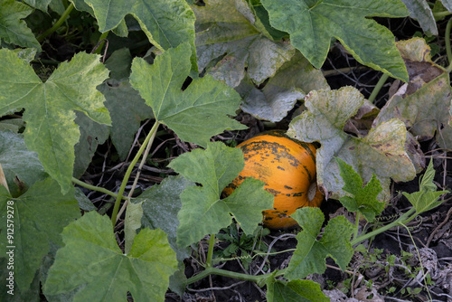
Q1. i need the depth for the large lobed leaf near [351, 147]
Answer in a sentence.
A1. The camera sees the large lobed leaf near [351, 147] at a depth of 1398 millimeters.

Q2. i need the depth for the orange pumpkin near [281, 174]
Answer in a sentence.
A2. The camera sees the orange pumpkin near [281, 174] at a depth of 1352 millimeters.

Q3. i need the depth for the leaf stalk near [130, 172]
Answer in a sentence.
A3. The camera sees the leaf stalk near [130, 172] at a depth of 1188 millimeters.

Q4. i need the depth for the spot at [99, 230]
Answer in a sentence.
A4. The camera sees the spot at [99, 230] at a depth of 1045 millimeters.

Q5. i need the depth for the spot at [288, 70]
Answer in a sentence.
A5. The camera sees the spot at [288, 70] at a depth of 1482 millimeters.

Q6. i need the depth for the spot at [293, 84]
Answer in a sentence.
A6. The camera sees the spot at [293, 84] at a depth of 1469 millimeters.

